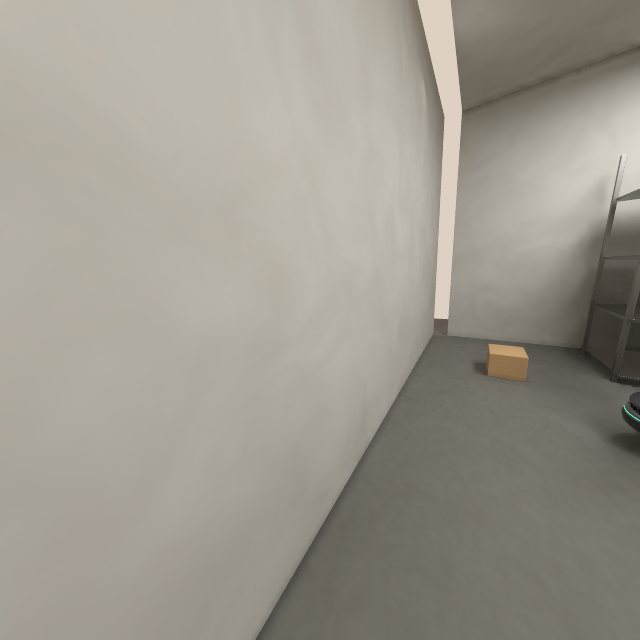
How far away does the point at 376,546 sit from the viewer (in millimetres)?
861

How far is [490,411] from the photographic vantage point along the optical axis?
1.574 metres

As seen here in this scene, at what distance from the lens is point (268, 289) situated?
601mm

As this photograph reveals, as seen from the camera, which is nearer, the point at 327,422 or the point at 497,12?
the point at 327,422

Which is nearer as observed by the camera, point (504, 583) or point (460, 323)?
point (504, 583)

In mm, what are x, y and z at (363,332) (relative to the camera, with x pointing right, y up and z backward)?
(220, -63, -1156)

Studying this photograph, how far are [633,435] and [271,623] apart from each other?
203.8cm

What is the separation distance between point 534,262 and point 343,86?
289.3 cm

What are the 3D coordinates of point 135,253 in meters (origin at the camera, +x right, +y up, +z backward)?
(-0.292, 0.105, -0.362)

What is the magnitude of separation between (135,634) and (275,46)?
125.5 cm

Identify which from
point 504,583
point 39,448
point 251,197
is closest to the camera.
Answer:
point 39,448

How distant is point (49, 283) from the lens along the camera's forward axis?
0.291 metres

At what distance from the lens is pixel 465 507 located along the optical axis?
97.7cm

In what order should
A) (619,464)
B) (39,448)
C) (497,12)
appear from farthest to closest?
(497,12), (619,464), (39,448)

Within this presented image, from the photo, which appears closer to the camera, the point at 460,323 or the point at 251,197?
the point at 251,197

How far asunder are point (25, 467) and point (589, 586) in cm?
145.9

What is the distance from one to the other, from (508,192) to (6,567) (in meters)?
3.782

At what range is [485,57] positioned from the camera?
193.0 centimetres

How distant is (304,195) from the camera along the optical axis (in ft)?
2.277

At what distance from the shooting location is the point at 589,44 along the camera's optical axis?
1870 mm

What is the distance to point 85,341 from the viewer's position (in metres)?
0.322

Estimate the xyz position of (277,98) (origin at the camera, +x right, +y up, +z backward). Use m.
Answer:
(-0.108, 0.561, -0.578)

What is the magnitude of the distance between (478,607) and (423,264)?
7.382ft
